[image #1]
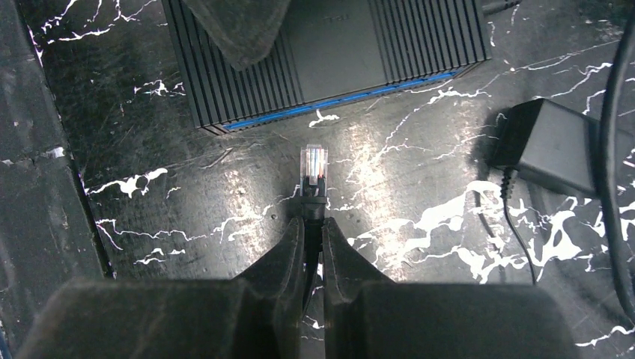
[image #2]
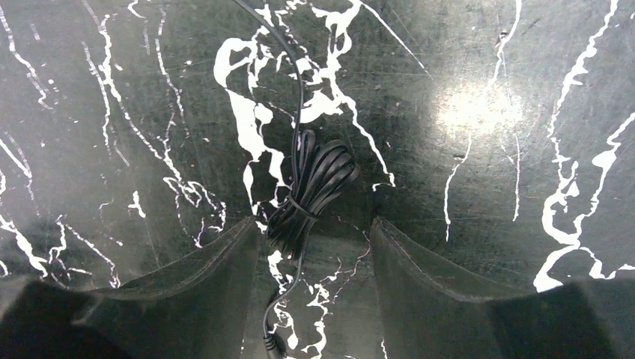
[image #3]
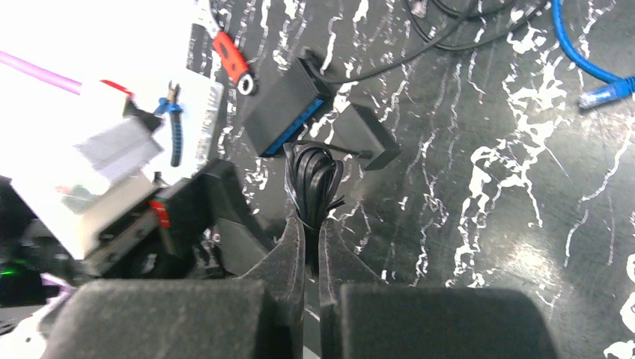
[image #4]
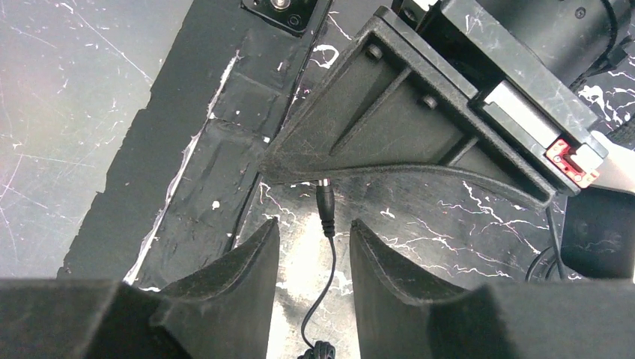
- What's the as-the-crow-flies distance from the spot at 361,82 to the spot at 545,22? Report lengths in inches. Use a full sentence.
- In the real scene, the spot at 361,82 and the spot at 545,22 are separated by 2.7 in, point to point.
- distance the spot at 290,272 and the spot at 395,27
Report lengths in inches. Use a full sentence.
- As the crow flies, the spot at 290,272 to the spot at 395,27 is 9.5 in.
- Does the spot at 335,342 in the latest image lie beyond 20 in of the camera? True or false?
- False
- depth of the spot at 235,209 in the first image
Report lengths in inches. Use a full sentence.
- The camera is separated from the spot at 235,209 in the first image by 6.8 in.
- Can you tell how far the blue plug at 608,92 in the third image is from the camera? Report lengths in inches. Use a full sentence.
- Along the camera's viewing axis, the blue plug at 608,92 in the third image is 9.8 in out.
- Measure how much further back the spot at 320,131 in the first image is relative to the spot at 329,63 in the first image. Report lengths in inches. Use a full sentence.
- From the viewpoint, the spot at 320,131 in the first image is farther than the spot at 329,63 in the first image by approximately 1.1 in.
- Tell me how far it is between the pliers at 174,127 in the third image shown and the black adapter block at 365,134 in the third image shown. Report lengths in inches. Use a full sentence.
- The estimated distance from the black adapter block at 365,134 in the third image shown to the pliers at 174,127 in the third image shown is 17.1 in.
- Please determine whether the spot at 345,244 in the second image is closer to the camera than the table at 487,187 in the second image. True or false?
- False
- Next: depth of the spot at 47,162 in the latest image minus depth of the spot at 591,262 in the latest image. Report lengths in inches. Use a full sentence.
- Seen from the camera, the spot at 47,162 in the latest image lies further off than the spot at 591,262 in the latest image by about 4.8 in.
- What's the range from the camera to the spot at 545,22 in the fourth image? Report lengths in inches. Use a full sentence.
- The spot at 545,22 in the fourth image appears at a camera distance of 4.5 in.
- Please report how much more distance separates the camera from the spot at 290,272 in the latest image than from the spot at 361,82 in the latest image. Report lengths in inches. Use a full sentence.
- The front-to-back separation from the spot at 361,82 in the latest image back to the spot at 290,272 in the latest image is 6.8 in.
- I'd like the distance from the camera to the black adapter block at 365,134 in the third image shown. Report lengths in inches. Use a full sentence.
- The camera is separated from the black adapter block at 365,134 in the third image shown by 9.7 in.
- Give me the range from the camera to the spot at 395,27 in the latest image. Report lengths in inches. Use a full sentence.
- Seen from the camera, the spot at 395,27 in the latest image lies at a depth of 4.6 in.
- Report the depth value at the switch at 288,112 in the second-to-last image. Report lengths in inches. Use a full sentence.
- The estimated depth of the switch at 288,112 in the second-to-last image from the camera is 17.6 in.
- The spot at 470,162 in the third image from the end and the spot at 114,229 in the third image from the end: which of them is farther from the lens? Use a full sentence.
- Between the spot at 470,162 in the third image from the end and the spot at 114,229 in the third image from the end, the object deeper in the scene is the spot at 114,229 in the third image from the end.
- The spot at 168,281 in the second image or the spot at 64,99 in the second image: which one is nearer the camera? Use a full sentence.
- In the depth comparison of the spot at 168,281 in the second image and the spot at 64,99 in the second image, the closer one is the spot at 168,281 in the second image.
